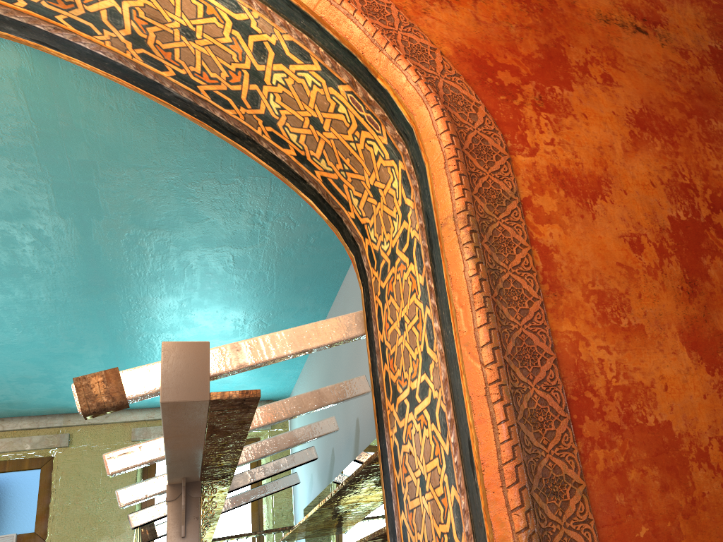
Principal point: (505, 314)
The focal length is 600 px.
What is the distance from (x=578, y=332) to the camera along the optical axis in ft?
7.48

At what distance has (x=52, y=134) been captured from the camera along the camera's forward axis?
3688 millimetres

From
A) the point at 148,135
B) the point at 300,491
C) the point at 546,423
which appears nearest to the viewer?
the point at 546,423

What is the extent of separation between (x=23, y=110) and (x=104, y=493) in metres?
6.14

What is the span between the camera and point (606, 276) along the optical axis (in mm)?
2473

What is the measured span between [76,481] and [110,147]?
19.3ft

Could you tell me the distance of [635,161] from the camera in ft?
9.44

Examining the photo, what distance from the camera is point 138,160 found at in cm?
403

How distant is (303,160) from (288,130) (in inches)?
6.4

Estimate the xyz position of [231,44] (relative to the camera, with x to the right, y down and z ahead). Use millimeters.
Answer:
(-1272, -1230, 2738)

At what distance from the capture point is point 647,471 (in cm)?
215

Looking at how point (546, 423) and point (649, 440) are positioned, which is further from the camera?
point (649, 440)

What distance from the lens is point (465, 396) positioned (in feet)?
6.63

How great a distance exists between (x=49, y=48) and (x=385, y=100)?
1.92 meters

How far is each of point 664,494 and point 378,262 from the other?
1.71 metres

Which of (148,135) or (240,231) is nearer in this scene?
(148,135)

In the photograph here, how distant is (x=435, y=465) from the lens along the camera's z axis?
7.38 feet

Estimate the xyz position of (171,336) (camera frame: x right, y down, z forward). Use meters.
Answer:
(-3.64, 0.24, 6.53)

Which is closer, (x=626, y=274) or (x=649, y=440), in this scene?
(x=649, y=440)

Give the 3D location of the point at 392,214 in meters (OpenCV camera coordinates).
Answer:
(-0.53, -0.45, 2.74)

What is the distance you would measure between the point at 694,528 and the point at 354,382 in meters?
2.97

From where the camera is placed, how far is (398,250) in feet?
8.78

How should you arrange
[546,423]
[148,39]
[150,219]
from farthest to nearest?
[150,219]
[148,39]
[546,423]
